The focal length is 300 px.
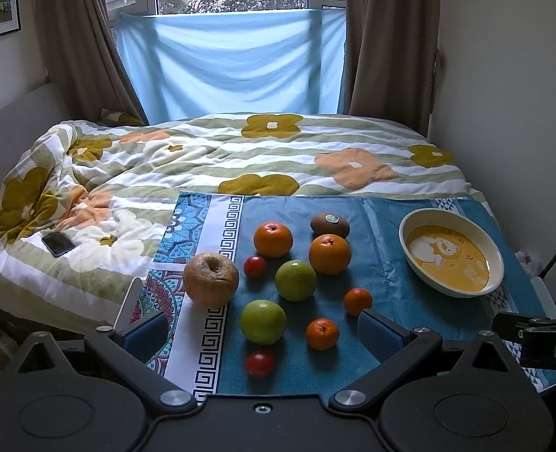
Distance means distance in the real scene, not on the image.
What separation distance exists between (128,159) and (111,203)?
271mm

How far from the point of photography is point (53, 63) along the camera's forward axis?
1.166m

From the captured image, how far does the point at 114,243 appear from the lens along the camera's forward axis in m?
0.750

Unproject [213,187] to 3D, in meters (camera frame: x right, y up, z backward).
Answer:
(-0.213, 0.130, -0.967)

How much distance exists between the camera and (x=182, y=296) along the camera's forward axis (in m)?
0.391

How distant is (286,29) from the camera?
141.0cm

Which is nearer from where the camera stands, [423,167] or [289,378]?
[289,378]

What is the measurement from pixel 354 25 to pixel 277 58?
0.484 m

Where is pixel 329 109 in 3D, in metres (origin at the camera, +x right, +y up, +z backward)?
(0.327, 0.728, -1.732)

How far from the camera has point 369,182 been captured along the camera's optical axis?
0.991m

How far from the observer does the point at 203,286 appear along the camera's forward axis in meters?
0.340

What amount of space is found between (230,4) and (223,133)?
2.709 feet

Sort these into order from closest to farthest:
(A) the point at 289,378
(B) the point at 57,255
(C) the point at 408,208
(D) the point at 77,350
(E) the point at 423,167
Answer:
1. (D) the point at 77,350
2. (A) the point at 289,378
3. (C) the point at 408,208
4. (B) the point at 57,255
5. (E) the point at 423,167

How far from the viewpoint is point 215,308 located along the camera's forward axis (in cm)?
37.7

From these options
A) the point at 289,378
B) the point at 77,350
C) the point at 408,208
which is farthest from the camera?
the point at 408,208

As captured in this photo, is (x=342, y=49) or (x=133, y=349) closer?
(x=133, y=349)

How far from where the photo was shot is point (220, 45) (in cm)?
144.1

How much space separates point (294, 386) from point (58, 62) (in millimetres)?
1956

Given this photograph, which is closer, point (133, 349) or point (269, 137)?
point (133, 349)

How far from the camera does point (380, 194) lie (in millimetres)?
940

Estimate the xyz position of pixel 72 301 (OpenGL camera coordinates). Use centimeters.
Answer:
(-53.3, -19.0, -61.8)

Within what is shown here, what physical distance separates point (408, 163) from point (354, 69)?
72.7 cm

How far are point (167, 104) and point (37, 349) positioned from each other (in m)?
1.846
